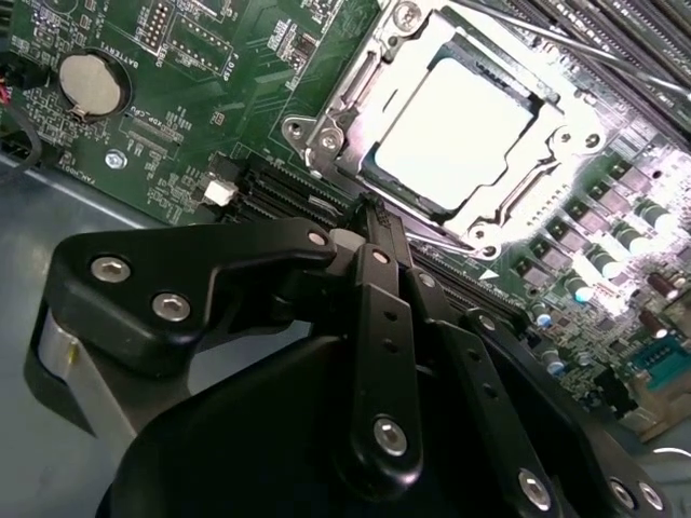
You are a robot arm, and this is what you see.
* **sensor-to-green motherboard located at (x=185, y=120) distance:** 15.7 cm
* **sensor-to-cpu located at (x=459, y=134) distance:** 15.0 cm
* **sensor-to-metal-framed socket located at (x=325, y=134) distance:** 15.3 cm
